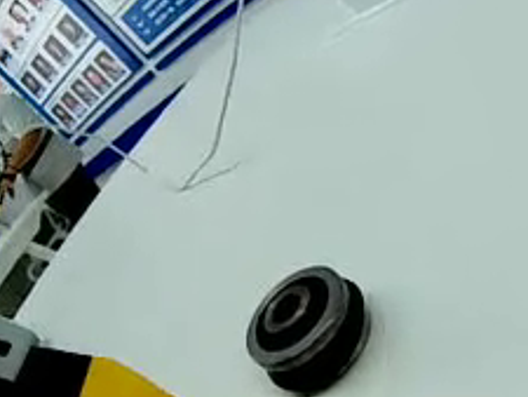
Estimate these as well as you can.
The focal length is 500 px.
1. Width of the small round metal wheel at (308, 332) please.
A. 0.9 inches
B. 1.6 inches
B. 1.6 inches
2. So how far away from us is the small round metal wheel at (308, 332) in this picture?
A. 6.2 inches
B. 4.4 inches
A. 6.2 inches
